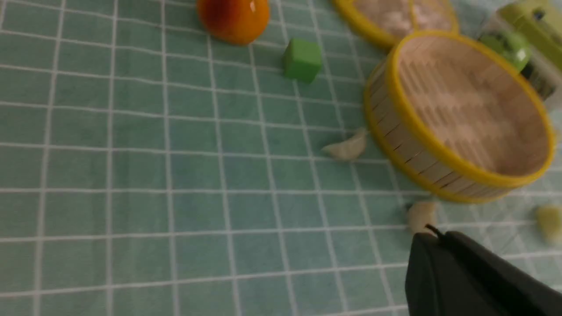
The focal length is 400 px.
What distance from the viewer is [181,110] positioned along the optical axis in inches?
15.65

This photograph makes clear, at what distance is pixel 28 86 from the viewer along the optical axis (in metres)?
0.349

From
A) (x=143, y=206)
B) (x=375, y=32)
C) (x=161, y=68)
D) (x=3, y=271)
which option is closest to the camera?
(x=3, y=271)

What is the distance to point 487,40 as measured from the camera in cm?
59.0

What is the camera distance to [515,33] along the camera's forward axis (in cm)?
58.2

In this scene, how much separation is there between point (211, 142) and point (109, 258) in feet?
0.463

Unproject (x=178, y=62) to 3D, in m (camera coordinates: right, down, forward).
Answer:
(-0.112, -0.108, 0.425)

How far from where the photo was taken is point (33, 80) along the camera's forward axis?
0.353 m

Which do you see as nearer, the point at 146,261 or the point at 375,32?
the point at 146,261

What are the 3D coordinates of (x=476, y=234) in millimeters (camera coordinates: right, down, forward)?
(224, 83, 464)

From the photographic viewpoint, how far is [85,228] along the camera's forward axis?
313 mm

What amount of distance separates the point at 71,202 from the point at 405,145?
12.75 inches

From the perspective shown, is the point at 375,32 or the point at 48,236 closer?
the point at 48,236

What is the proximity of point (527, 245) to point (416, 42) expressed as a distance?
0.285 m

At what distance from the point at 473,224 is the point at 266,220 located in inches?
10.21

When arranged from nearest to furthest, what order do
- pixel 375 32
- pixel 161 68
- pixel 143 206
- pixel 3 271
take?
pixel 3 271
pixel 143 206
pixel 161 68
pixel 375 32

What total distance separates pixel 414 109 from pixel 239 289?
302 millimetres

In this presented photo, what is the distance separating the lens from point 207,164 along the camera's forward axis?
0.379 meters

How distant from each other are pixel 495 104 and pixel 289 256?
0.360 metres

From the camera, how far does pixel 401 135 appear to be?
42.6 centimetres

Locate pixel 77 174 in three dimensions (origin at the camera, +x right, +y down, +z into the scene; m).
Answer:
(-0.171, 0.010, 0.330)

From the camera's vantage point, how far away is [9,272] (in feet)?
0.926

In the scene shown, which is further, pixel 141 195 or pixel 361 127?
pixel 361 127
